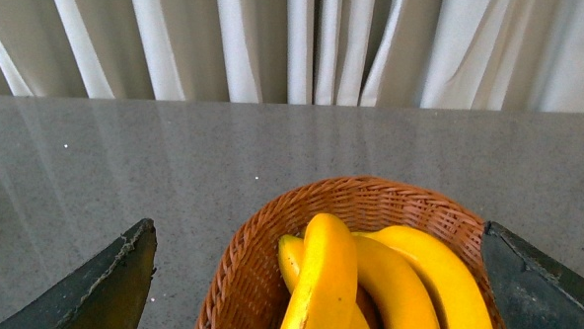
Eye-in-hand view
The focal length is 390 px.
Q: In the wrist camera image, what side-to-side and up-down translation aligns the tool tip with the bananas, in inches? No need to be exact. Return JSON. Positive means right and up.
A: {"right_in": 2, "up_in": -8}
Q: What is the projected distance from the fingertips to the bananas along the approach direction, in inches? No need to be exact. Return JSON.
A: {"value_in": 5}
